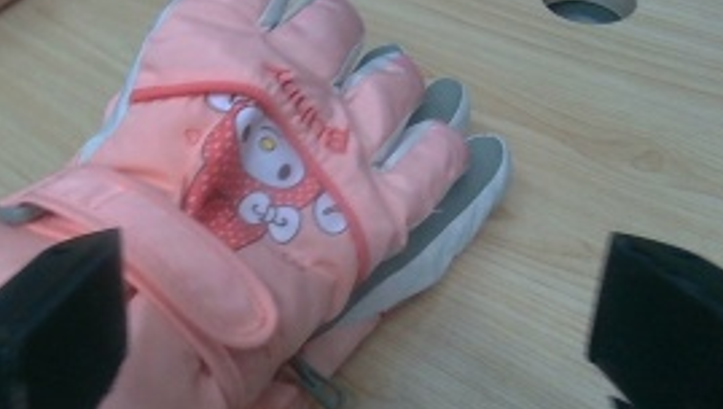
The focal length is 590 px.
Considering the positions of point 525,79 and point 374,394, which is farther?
point 525,79

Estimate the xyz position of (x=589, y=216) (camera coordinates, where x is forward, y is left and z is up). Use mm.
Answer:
(246, -91, -5)

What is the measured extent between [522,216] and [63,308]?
204 mm

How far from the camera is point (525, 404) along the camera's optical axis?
196 millimetres

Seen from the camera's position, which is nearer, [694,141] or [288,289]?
[288,289]

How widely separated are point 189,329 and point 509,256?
0.144 metres

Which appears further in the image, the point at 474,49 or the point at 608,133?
the point at 474,49

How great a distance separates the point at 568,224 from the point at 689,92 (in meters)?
0.105

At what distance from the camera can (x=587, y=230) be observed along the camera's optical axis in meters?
0.241

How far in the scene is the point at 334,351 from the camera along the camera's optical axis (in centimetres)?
18.7

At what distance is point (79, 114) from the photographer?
28.6 centimetres

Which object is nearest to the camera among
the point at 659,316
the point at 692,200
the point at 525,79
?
the point at 659,316

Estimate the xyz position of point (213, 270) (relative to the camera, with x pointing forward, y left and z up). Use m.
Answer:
(0.129, 0.034, -0.015)

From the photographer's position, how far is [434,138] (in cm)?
20.4

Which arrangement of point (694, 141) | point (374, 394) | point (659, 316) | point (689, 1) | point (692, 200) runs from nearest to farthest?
point (659, 316)
point (374, 394)
point (692, 200)
point (694, 141)
point (689, 1)

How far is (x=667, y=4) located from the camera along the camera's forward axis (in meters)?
0.340

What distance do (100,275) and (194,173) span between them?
2.81 inches

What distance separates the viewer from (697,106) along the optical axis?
11.30 inches

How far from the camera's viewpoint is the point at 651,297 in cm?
8.0

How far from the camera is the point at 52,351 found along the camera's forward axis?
6.5 cm

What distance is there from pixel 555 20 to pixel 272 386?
0.257m

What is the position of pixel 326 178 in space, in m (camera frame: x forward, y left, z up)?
(0.166, 0.010, 0.007)

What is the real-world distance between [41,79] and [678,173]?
1.029 ft
